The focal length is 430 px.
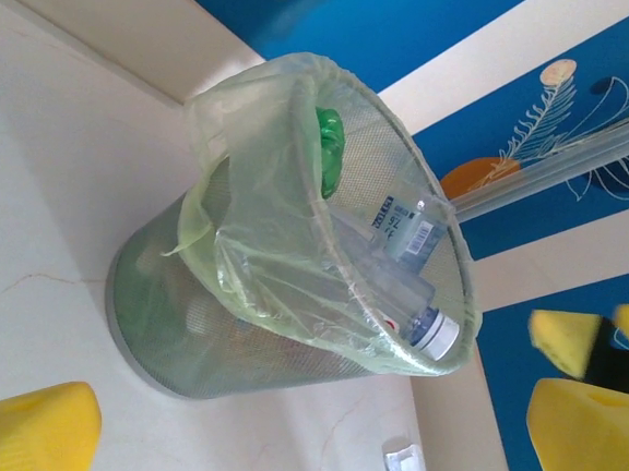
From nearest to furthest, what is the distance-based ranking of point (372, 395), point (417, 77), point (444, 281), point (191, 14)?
point (444, 281), point (191, 14), point (417, 77), point (372, 395)

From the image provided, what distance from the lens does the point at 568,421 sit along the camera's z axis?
81 mm

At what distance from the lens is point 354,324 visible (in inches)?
10.22

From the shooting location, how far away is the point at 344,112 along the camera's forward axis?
394 millimetres

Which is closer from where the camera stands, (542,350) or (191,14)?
(542,350)

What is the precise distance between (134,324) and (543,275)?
0.741m

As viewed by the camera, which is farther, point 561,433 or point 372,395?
point 372,395

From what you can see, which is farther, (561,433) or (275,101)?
(275,101)

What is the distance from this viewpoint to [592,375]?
35.3 centimetres

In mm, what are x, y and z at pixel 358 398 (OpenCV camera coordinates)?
(72, 265, 693)

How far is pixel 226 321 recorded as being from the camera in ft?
1.067

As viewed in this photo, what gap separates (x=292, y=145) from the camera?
256 mm

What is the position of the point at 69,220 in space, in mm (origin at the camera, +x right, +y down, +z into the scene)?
(-246, -15, 424)

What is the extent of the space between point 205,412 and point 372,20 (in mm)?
522

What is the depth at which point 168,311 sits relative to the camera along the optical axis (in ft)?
1.190

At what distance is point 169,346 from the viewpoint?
1.220ft

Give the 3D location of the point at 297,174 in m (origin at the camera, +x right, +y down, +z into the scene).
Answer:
(-0.010, -0.035, 0.249)

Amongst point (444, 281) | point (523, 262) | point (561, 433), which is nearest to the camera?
point (561, 433)

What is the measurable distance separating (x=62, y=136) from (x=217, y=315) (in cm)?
28.7

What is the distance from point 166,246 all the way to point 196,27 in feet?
1.077

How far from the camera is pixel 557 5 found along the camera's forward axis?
565mm

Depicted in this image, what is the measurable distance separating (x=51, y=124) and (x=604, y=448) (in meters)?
0.524

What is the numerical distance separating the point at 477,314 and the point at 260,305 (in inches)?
8.67
